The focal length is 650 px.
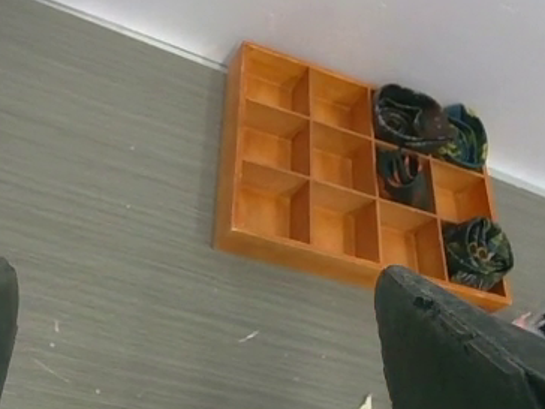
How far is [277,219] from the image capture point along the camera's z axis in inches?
28.09

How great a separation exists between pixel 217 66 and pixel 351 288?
12.22 inches

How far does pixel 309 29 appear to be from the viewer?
30.15 inches

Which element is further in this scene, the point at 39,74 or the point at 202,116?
the point at 202,116

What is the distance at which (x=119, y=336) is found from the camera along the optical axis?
0.574 meters

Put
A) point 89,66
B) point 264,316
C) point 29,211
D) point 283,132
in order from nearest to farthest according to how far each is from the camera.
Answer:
point 29,211, point 264,316, point 89,66, point 283,132

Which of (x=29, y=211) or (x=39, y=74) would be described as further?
(x=39, y=74)

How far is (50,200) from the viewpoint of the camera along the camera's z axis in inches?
23.83

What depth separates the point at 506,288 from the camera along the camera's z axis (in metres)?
0.765

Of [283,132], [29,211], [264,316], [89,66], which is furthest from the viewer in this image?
[283,132]

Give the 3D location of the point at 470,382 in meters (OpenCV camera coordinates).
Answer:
(0.029, 0.026, 0.100)

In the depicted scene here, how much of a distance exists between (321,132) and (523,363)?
2.248 ft

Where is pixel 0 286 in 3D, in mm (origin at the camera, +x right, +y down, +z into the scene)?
(-57, 17, 130)

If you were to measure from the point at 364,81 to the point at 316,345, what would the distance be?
0.347 metres

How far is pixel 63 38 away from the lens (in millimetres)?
705

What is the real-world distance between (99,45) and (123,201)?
0.203 metres

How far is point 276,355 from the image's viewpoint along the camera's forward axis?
2.100 ft

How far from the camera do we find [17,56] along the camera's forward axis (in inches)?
26.24

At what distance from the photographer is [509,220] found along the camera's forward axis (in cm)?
90.3

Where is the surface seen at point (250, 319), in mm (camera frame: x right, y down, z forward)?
(-23, 114, 646)

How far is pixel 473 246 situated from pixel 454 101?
8.43 inches

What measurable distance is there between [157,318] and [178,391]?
70 millimetres

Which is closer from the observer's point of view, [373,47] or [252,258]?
[252,258]
